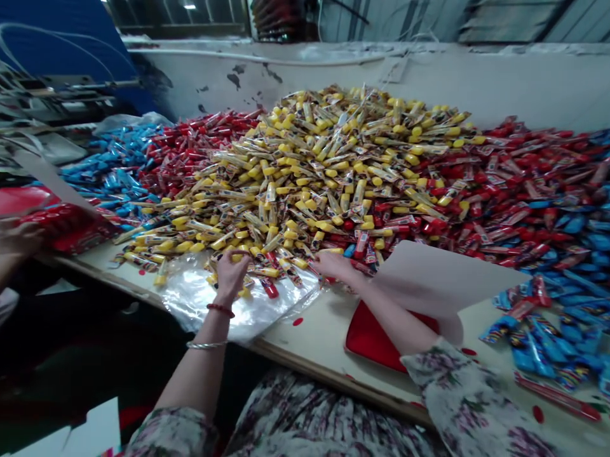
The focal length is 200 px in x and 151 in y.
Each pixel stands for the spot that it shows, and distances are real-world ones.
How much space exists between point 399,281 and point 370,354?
0.642 ft

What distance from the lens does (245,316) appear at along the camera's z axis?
1.544 feet

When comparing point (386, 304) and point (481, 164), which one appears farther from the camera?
point (481, 164)

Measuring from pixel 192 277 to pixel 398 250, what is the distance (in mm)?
529

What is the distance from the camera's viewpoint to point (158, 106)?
1284 millimetres

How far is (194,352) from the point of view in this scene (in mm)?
302

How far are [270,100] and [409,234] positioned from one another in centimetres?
114.2

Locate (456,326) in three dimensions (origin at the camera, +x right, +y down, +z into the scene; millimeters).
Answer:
(311, 268, 408)

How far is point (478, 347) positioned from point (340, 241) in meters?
0.444

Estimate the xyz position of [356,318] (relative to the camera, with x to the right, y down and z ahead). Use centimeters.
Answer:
(10.9, 25.2, 42.0)

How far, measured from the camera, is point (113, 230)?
2.306 feet

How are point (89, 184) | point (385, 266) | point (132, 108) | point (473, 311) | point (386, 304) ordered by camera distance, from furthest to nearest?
point (132, 108)
point (89, 184)
point (473, 311)
point (385, 266)
point (386, 304)

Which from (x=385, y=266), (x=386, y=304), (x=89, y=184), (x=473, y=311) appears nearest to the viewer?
(x=386, y=304)

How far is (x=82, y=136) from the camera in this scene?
115.3 cm

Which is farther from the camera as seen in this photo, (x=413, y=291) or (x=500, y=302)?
(x=500, y=302)

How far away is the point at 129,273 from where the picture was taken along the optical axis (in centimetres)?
57.6

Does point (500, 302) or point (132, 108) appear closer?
point (500, 302)

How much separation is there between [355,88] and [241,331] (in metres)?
1.184

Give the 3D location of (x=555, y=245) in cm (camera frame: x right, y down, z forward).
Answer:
(77.1, 6.9, 60.7)

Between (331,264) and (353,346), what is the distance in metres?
0.217

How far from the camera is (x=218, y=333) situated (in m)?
0.329

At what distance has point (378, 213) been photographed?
638mm

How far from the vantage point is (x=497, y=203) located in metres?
0.665
